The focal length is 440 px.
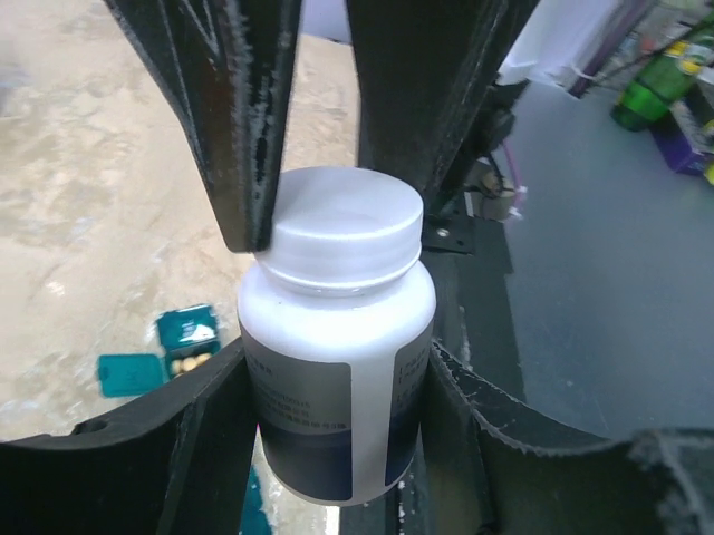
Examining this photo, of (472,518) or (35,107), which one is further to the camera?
(35,107)

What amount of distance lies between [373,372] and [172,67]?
72 mm

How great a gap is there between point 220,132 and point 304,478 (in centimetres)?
9.2

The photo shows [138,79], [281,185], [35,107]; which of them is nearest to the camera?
[281,185]

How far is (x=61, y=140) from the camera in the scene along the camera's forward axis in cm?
39.0

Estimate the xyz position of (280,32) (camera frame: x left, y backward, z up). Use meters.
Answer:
(0.012, -0.061, 0.034)

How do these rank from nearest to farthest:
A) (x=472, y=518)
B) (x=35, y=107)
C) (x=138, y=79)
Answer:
(x=472, y=518)
(x=35, y=107)
(x=138, y=79)

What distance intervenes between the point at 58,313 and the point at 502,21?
1.129 feet

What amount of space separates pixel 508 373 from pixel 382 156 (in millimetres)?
310

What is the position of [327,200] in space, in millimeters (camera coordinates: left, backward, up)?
(8, -95, 15)

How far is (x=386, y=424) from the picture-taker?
108 millimetres

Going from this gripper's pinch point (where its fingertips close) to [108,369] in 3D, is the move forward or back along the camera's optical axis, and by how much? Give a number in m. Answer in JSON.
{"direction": "forward", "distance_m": 0.111}

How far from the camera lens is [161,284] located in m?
0.341

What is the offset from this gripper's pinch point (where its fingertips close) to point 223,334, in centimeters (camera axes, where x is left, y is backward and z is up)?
(9.9, -18.4, -2.5)

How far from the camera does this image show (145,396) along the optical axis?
0.296 feet

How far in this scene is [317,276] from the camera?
0.281ft

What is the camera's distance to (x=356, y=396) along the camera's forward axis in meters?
0.098

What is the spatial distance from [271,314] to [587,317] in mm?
411

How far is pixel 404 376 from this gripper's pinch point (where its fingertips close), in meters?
0.049

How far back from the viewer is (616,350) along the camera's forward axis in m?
0.412

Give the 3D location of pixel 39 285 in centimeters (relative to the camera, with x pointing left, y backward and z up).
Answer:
(23.9, -31.7, -1.1)

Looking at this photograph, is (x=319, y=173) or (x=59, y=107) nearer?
(x=319, y=173)

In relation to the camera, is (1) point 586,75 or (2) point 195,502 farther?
(1) point 586,75

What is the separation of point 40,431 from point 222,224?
272mm

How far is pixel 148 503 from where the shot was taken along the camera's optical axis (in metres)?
0.066

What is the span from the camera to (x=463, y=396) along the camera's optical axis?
9.0 centimetres

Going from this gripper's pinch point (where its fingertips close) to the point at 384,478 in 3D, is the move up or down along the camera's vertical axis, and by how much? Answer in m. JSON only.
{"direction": "down", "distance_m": 0.035}
